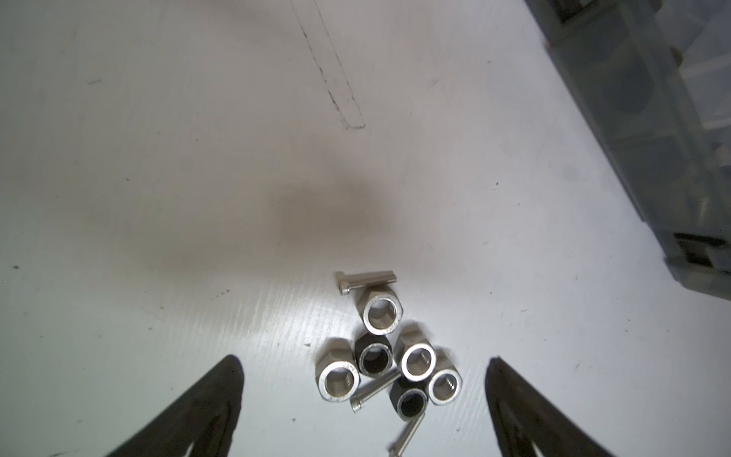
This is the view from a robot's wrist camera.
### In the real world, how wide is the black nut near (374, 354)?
0.022 m

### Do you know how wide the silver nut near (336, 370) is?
0.023 m

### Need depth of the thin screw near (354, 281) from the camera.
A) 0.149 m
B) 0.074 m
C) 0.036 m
A)

